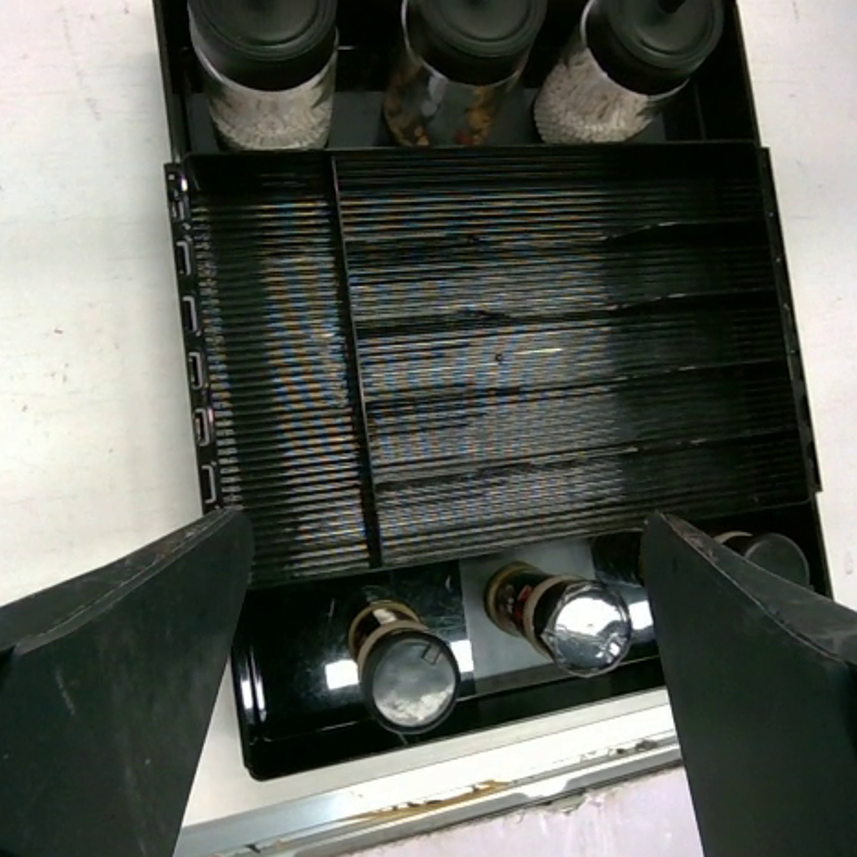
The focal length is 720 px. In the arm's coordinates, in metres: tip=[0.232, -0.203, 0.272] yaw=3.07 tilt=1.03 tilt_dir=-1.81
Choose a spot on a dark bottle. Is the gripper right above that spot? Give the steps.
Dark bottle: pixel (406, 665)
Going straight down, the gripper lands at: (340, 532)
Error right in the picture: about 0.019 m
Error up in the picture: about -0.054 m
Picture right, in the arm's axes = (cos(yaw), sin(yaw)) = (cos(3.07), sin(3.07)) = (-0.997, 0.072)
Picture up, in the arm's axes = (-sin(yaw), cos(yaw)) = (-0.072, -0.997)
Move = error right * picture right + error up * picture up = 0.019 * (-0.997, 0.072) + (-0.054) * (-0.072, -0.997) = (-0.015, 0.055) m
New position = tip + move = (0.232, -0.203) + (-0.015, 0.055) = (0.217, -0.148) m
Distance to move = sqrt((-0.015)^2 + 0.055^2) = 0.057 m
Lined up (within 0.02 m)? 0.057 >= 0.02, so no
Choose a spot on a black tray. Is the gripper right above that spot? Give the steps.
Black tray: pixel (509, 344)
Going straight down, the gripper lands at: (340, 532)
Error right in the picture: about 0.092 m
Error up in the picture: about 0.109 m
Picture right, in the arm's axes = (cos(yaw), sin(yaw)) = (cos(3.07), sin(3.07)) = (-0.997, 0.072)
Picture up, in the arm's axes = (-sin(yaw), cos(yaw)) = (-0.072, -0.997)
Move = error right * picture right + error up * picture up = 0.092 * (-0.997, 0.072) + 0.109 * (-0.072, -0.997) = (-0.100, -0.102) m
New position = tip + move = (0.232, -0.203) + (-0.100, -0.102) = (0.132, -0.305) m
Distance to move = sqrt((-0.100)^2 + (-0.102)^2) = 0.143 m
Lined up (within 0.02 m)? 0.143 >= 0.02, so no
